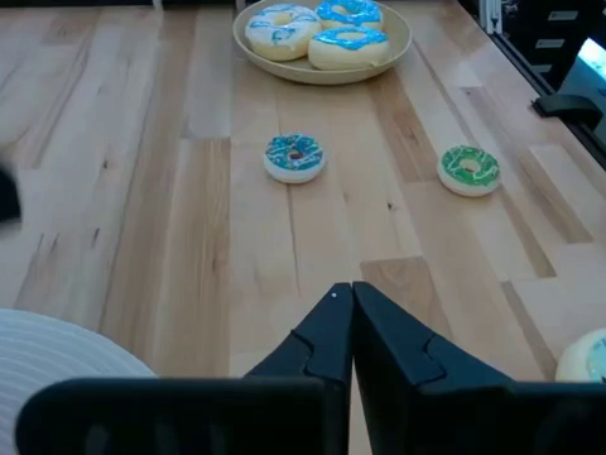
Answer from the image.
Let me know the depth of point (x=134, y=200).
31.7 cm
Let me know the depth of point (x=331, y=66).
40.9 cm
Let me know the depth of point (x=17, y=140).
36.2 cm
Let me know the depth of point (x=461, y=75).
44.6 cm
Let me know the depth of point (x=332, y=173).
33.9 cm
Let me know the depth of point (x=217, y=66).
44.8 cm
